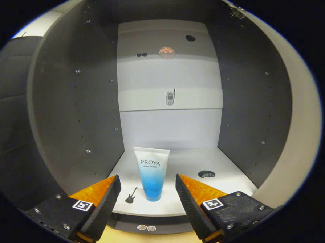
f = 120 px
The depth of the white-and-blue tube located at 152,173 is 14.9 centimeters.
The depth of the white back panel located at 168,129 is 39.1 centimeters.
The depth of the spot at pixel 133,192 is 20.1 centimeters.
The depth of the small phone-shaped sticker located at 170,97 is 37.1 centimeters.
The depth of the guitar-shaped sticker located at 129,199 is 17.7 centimeters.
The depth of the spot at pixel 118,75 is 35.7 centimeters.
